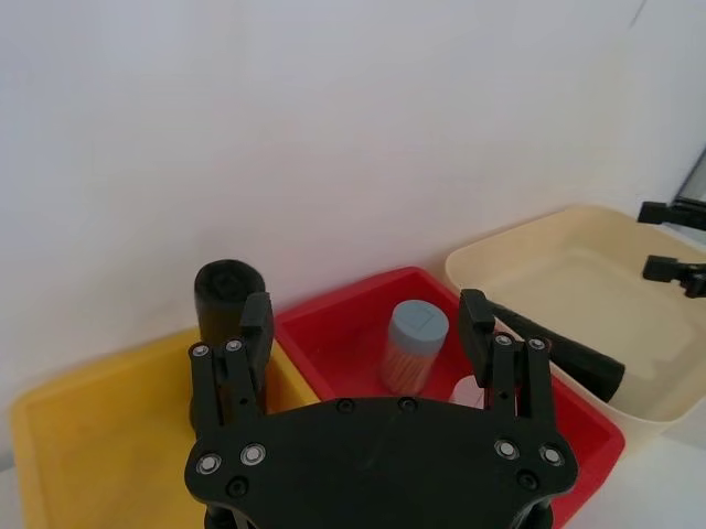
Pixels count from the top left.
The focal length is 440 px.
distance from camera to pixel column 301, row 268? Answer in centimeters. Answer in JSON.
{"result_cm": 39.4}
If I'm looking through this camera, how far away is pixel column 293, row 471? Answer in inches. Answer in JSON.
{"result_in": 4.0}
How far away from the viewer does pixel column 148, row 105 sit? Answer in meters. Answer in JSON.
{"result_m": 0.246}
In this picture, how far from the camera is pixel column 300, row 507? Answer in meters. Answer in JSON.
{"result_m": 0.095}
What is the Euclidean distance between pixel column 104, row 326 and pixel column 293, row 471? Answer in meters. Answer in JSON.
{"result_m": 0.271}
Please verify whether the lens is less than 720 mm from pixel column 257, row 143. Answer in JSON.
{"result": true}
